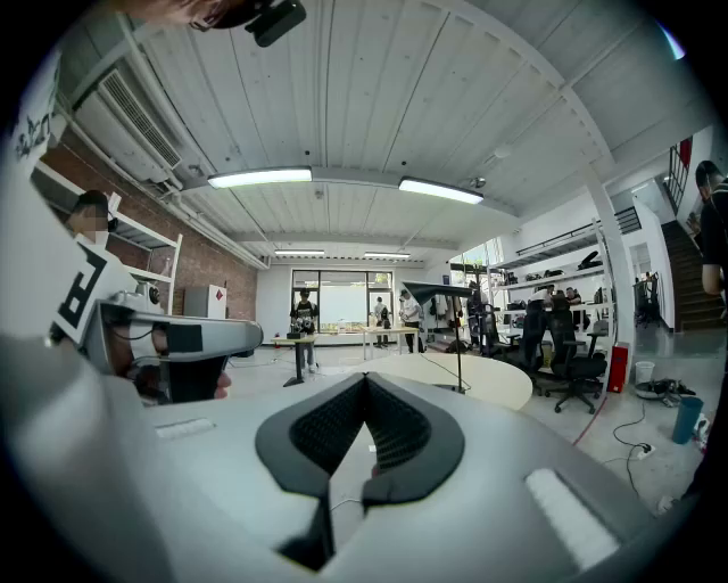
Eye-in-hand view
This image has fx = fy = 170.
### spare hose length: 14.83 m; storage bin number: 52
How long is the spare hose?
14.83 m

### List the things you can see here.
There are people, tables, black office chairs, shelves, ceiling lights, a staircase, windows, an air conditioning unit and cables on the floor.

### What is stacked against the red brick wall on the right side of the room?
The brick wall is on the left, not the right.

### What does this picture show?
It is a fisheye view of a bright workshop or office with a white ceiling, where several people stand around and a gripper's dark jaws are in the foreground.

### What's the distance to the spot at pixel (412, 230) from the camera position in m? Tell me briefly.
2.97 m.

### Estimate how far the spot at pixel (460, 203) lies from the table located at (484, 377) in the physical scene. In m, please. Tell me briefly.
Just about 2.31 m.

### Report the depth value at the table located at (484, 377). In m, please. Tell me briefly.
Approximately 0.61 m.

